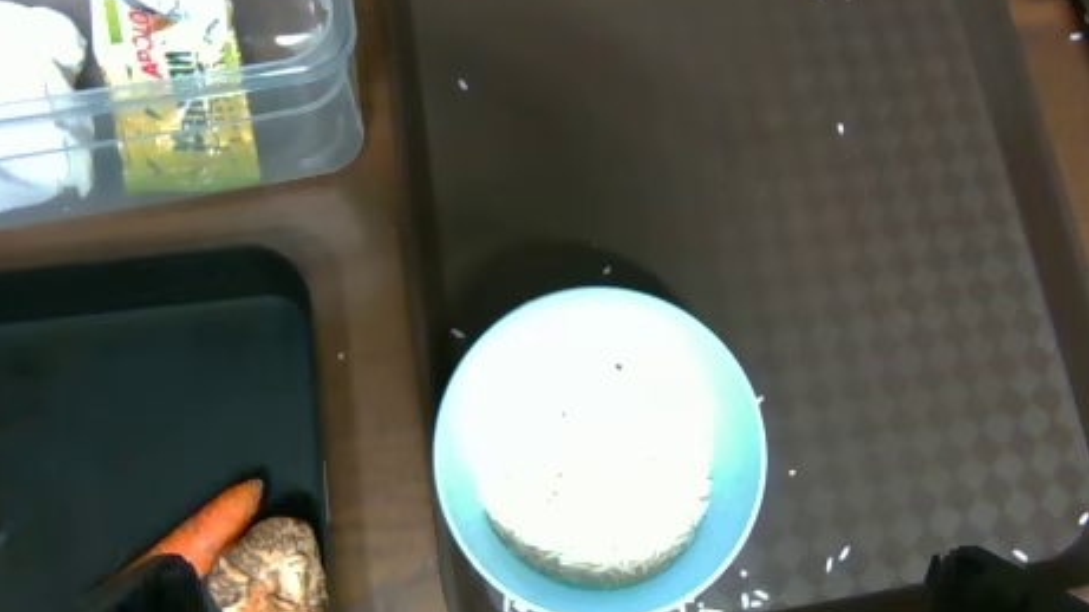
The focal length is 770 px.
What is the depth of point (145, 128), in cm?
26.1
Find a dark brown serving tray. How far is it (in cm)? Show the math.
Position in the image: (721, 126)
Edges: (418, 297), (1071, 233)
Size in the image = √((1071 − 418)² + (297 − 233)²) = 656 px
Actual size ≈ 30.5 cm
Distance = focal length × actual size ÷ size in the image = 770 × 30.5 ÷ 656 = 35.8 cm
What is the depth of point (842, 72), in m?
0.369
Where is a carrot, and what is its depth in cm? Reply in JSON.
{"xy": [218, 523], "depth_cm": 28.2}
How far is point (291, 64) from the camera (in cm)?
24.7
